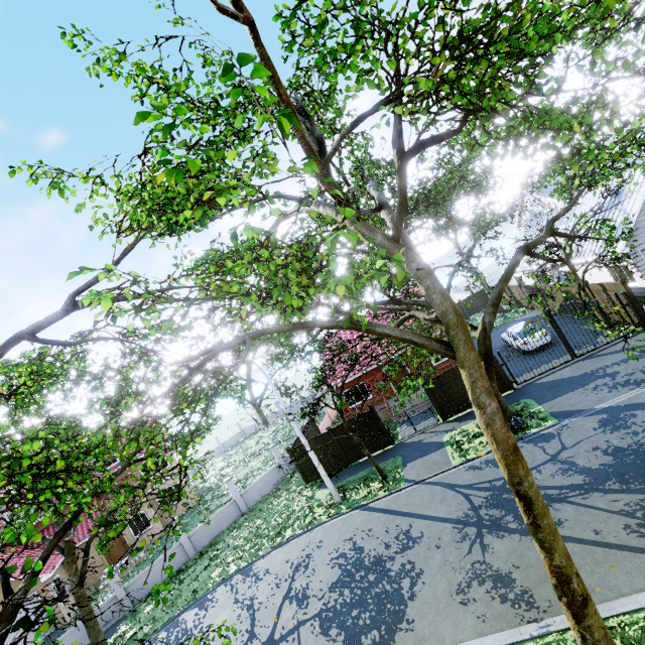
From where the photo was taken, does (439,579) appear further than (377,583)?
No

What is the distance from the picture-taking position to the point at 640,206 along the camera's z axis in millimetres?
16266

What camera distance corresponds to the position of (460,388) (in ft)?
57.4

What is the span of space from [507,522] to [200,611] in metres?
13.6

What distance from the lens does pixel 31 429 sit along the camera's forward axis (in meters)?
6.43

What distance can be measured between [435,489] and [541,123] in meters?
13.0

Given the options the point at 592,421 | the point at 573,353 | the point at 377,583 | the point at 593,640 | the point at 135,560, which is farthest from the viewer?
the point at 135,560

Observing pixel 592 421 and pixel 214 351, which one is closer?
pixel 214 351

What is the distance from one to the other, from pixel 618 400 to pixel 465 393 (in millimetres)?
6346

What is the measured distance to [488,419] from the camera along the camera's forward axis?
5691 mm

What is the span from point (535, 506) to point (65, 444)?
9194 millimetres

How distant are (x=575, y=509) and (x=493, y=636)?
4115 mm

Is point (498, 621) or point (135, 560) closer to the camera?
point (498, 621)

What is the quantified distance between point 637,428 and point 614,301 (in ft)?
25.9

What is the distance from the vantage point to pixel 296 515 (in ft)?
56.3

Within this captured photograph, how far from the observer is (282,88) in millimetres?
5742

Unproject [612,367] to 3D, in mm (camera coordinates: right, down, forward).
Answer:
(12704, 1966, 14141)

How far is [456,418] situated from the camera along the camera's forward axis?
17531 millimetres

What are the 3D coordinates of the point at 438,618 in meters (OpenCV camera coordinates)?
(3.01, 7.65, 8.34)

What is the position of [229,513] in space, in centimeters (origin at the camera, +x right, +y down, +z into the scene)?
(-613, 1256, 2120)

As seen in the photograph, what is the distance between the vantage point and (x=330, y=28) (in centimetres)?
729

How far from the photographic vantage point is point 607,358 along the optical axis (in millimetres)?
14969

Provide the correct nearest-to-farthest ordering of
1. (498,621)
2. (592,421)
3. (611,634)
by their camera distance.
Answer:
(611,634)
(498,621)
(592,421)
